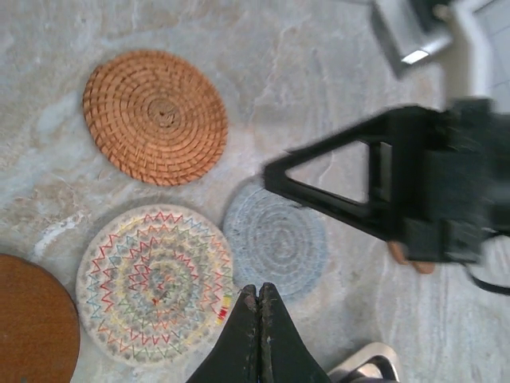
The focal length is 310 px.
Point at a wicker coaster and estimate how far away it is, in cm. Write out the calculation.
Position in the image: (154, 112)
Edge pixels: (124, 53), (188, 181)
Span in pixels = sqrt((188 - 124)**2 + (181 - 53)**2) = 143 px
True span ~ 10.8 cm
Distance = focal length * true span / span in pixels = 310 * 10.8 / 143 = 23.4 cm
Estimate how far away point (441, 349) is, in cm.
35.6
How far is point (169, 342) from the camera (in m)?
0.207
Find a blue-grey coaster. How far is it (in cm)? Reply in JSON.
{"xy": [275, 235], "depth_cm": 26.6}
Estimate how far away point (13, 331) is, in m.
0.167
